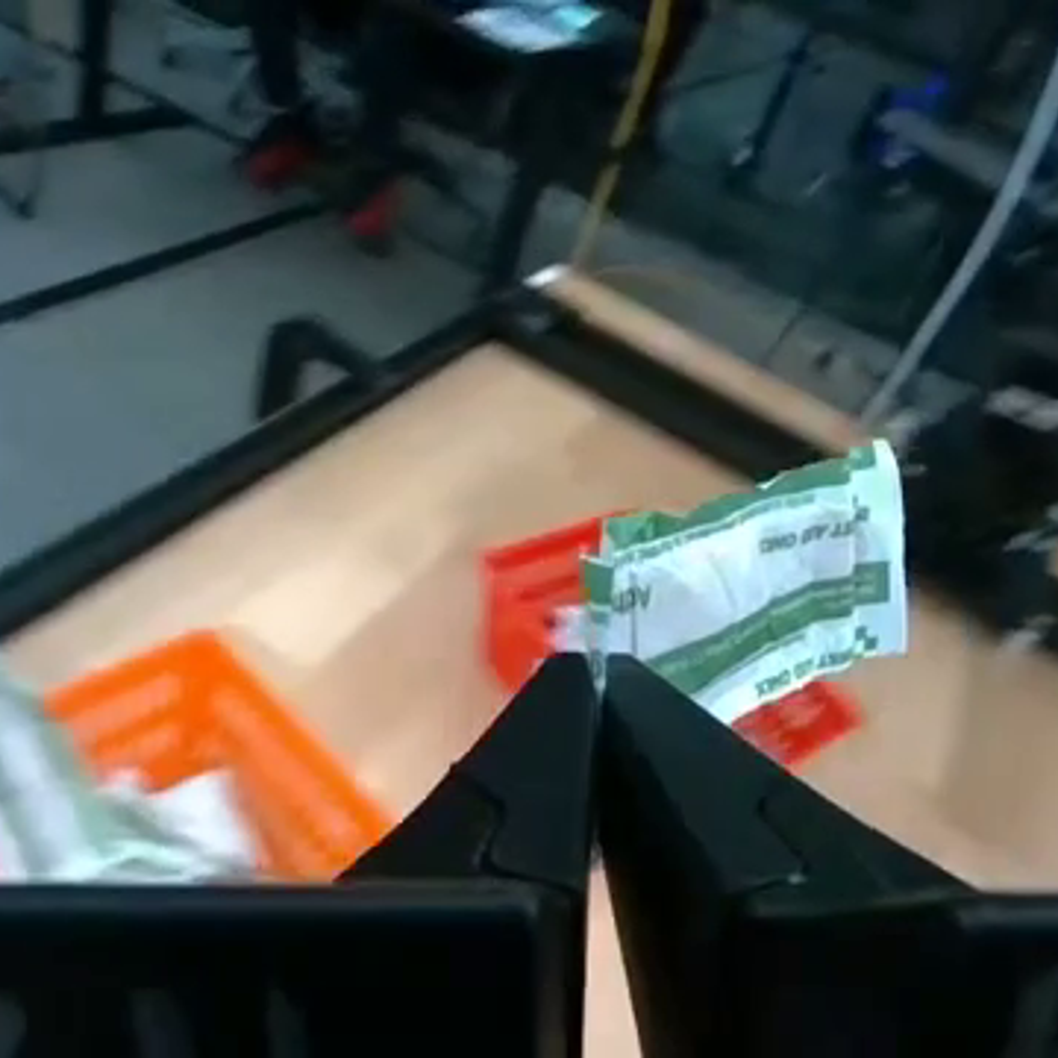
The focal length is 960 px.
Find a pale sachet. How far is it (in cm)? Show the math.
Position in the image: (747, 589)
Endpoints: (724, 498), (782, 695)
Size in pixels = √((782 - 724)² + (695 - 498)²) = 205 px
Actual size ≈ 2.9 cm
Distance = focal length · actual size / size in pixels = 960 · 2.9 / 205 = 13.6 cm
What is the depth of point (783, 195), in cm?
292.1
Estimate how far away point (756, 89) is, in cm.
286.6
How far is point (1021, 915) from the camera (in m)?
0.03
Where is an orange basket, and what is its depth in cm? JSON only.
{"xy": [174, 715], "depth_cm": 36.6}
